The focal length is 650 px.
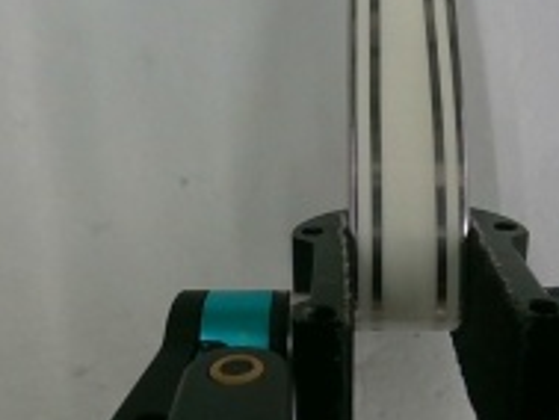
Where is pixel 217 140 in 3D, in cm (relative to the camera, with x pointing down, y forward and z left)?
(-1.3, 12.0, 1.1)

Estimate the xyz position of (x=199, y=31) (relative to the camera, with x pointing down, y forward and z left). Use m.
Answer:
(-0.032, 0.120, 0.014)

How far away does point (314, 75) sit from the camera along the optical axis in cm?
11.7

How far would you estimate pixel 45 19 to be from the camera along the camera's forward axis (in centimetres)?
12.4

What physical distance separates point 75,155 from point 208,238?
29 millimetres

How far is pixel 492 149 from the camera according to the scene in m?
0.11

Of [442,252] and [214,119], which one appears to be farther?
[214,119]

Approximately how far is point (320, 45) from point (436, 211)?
0.05m

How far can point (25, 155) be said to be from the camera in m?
0.12

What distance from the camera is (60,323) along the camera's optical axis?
124mm

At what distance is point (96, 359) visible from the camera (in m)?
0.12

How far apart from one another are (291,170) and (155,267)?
0.03 meters

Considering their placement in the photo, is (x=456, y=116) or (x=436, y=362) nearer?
(x=456, y=116)

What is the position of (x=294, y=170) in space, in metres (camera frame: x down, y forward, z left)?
(-0.007, 0.118, -0.003)

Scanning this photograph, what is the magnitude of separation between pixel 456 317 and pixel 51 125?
82 mm

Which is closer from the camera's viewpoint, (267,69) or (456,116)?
(456,116)

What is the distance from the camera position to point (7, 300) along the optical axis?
0.412ft

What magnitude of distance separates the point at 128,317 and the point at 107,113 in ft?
0.12

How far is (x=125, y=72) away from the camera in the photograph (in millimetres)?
122

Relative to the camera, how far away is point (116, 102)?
0.402 feet

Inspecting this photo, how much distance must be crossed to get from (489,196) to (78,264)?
0.08 m
